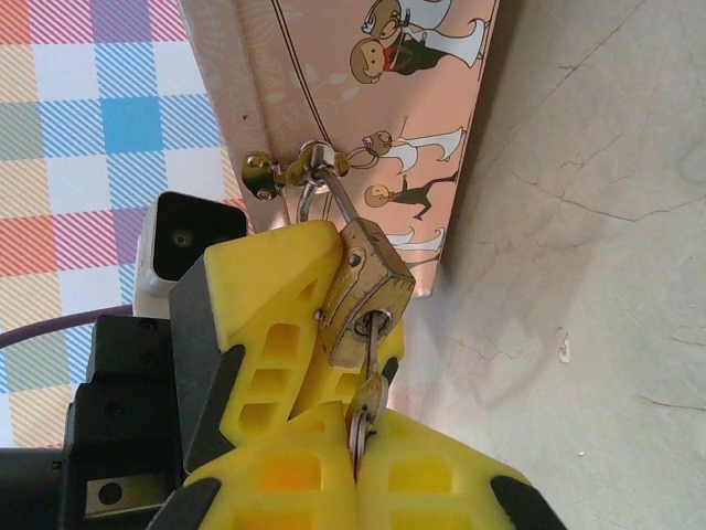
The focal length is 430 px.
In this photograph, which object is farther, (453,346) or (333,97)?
(453,346)

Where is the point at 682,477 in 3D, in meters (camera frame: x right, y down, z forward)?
(0.086, 0.054, 0.110)

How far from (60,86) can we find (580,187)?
78.4cm

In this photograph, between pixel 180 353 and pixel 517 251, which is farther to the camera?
pixel 517 251

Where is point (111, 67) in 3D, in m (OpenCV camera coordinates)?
(-0.372, -0.313, 0.677)

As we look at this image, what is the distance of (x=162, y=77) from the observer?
2.263 ft

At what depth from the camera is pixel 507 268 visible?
182mm

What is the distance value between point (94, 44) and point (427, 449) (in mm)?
821

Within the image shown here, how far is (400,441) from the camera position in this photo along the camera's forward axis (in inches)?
2.94

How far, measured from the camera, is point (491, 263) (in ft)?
0.641

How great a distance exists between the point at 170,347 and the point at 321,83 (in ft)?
0.334

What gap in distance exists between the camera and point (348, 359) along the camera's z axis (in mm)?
107

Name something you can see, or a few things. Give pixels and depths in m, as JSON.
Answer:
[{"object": "tiny thin grey metal key", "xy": [371, 399], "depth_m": 0.082}, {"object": "little gold latch", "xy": [292, 169], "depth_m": 0.152}]

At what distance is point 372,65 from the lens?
138mm

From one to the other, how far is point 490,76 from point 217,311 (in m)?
0.147

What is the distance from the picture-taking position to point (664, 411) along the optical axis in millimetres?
113

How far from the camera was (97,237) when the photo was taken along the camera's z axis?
2.197 ft

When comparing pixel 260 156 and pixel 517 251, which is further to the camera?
pixel 517 251
